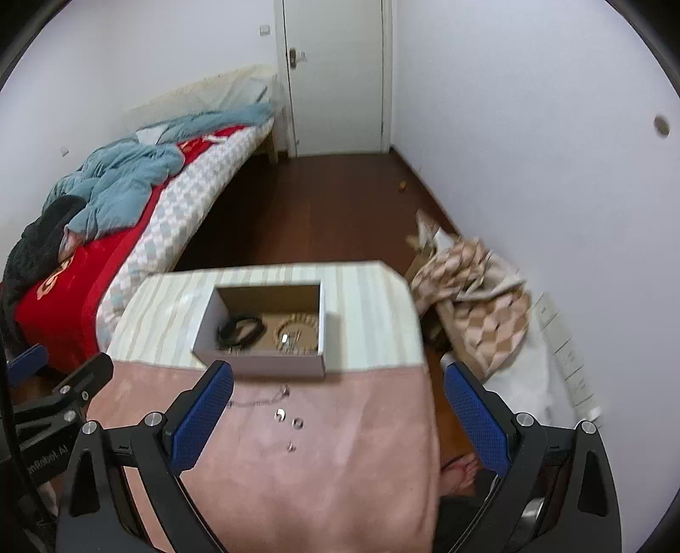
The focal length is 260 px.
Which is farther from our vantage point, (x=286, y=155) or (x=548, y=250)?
(x=286, y=155)

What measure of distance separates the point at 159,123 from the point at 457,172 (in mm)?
2399

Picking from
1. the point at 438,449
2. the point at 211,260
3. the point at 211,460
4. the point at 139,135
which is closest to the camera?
the point at 211,460

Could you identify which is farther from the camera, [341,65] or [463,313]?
[341,65]

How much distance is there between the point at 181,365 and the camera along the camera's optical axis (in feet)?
1.158

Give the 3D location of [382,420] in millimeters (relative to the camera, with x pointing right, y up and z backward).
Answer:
(56, -167, -301)

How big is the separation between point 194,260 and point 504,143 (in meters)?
1.454

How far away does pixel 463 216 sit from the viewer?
109.9 centimetres

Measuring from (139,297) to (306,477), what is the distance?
19.28 inches

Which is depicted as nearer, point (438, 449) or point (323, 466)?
point (323, 466)

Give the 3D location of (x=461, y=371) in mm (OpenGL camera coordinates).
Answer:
(50, -33, -94)

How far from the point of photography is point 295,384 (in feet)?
1.115

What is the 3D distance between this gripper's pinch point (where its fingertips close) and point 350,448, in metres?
0.218

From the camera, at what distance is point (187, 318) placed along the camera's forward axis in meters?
0.415

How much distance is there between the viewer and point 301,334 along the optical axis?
391mm

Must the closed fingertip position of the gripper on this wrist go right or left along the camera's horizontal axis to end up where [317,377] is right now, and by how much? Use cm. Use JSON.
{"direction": "left", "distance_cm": 2.9}

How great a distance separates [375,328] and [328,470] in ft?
0.719

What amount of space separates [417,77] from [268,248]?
1.413 m

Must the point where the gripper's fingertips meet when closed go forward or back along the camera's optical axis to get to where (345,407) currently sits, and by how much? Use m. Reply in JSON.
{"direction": "forward", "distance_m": 0.186}

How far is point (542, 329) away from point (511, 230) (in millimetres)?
351

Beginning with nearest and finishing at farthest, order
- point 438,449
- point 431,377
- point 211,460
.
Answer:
point 211,460 → point 438,449 → point 431,377

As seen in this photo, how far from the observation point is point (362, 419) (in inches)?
11.98

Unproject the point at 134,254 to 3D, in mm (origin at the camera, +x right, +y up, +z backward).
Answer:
(-519, 90, -516)

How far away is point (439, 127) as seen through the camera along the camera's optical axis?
1136 millimetres

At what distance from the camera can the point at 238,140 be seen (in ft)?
3.817

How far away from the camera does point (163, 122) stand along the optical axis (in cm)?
156.5

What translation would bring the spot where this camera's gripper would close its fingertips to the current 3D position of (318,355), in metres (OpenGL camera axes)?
(-0.023, -0.040, -0.168)
